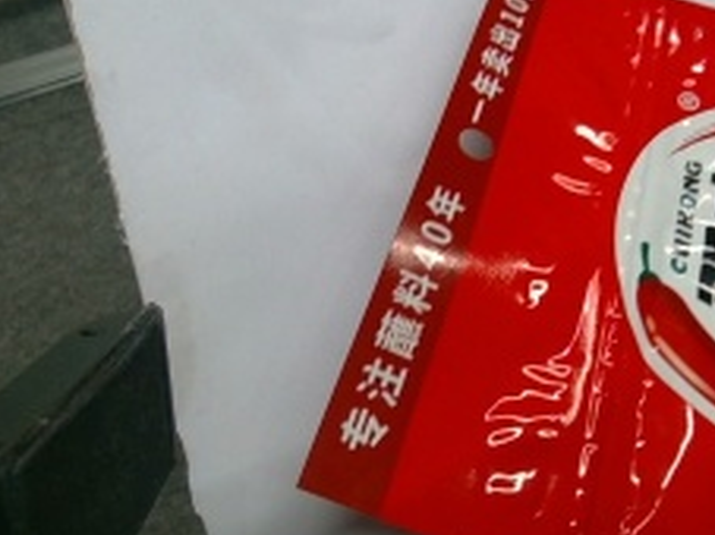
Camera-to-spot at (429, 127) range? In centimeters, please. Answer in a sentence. Seen from the camera, the spot at (429, 127) lies at a depth of 18.0 cm.
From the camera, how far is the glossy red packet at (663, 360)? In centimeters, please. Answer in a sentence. The glossy red packet at (663, 360) is at a depth of 13.1 cm.
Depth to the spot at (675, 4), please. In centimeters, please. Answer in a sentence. Looking through the camera, the spot at (675, 4) is about 18.3 cm away.
